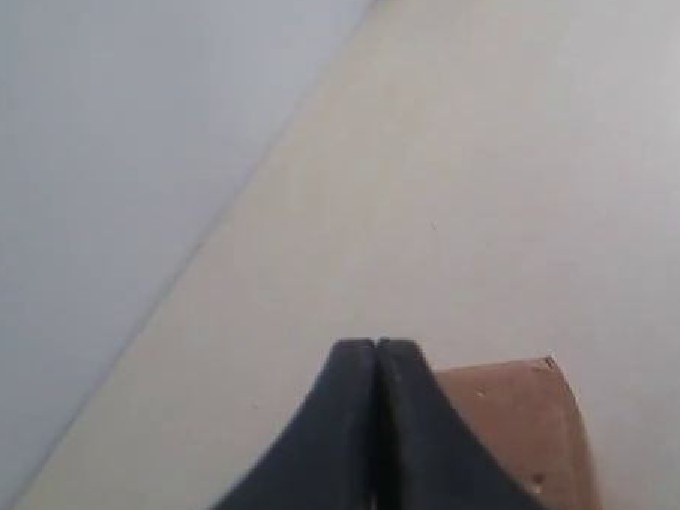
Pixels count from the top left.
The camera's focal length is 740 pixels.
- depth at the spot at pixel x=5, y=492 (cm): 62
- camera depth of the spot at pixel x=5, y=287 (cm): 57
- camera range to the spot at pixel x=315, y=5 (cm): 79
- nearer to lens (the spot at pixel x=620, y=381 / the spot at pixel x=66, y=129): spot at pixel x=620, y=381
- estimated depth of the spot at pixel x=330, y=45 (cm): 83
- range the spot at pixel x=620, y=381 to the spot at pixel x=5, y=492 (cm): 48
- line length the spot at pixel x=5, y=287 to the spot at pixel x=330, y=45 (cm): 44
